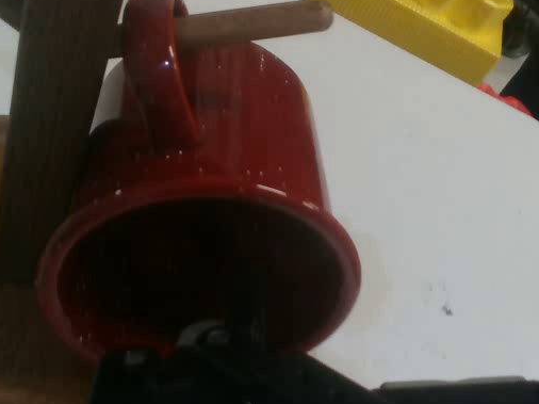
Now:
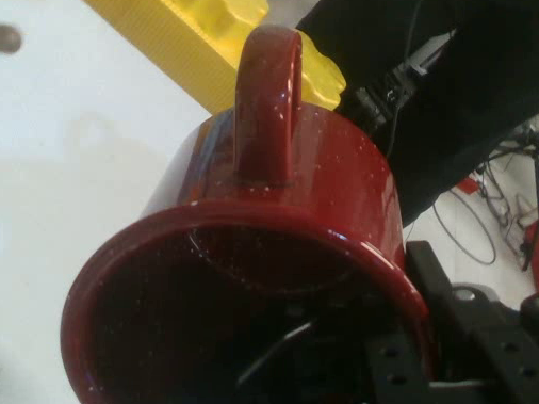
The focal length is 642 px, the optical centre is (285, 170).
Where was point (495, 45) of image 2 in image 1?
out of view
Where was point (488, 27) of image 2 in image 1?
out of view
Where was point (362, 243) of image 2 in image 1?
moved
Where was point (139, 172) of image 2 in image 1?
[362, 128]
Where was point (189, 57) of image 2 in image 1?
[342, 0]
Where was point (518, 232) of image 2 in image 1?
out of view
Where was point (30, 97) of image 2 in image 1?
hidden
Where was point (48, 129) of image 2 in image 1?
hidden
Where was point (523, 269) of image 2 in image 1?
out of view
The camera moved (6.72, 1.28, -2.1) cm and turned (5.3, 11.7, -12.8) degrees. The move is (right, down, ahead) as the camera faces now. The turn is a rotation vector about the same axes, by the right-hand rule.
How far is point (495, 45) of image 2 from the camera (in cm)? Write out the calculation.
Match in image 1: out of view, so can't triangulate
Depth ≈ 87.0 cm
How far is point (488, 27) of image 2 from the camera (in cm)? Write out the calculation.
Match in image 1: out of view, so can't triangulate
Depth ≈ 87.6 cm
